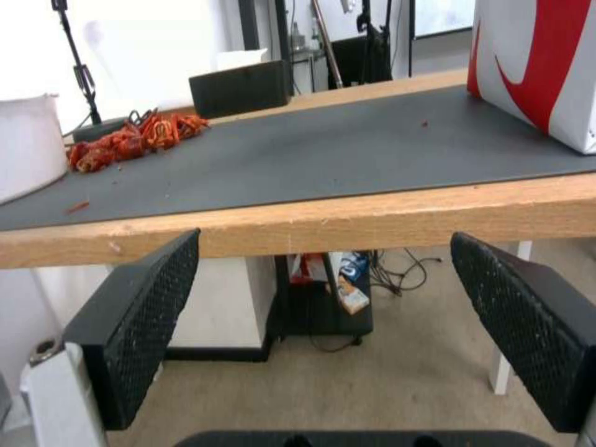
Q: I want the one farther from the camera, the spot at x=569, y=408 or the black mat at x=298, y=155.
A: black mat at x=298, y=155
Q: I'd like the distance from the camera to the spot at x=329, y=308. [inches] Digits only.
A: 50.6
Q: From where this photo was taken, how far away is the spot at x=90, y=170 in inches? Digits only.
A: 17.9
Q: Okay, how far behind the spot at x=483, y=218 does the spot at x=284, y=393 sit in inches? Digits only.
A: 36.0
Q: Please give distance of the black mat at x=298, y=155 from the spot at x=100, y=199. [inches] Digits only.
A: 9.0
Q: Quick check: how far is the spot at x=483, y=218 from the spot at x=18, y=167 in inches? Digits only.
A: 20.6
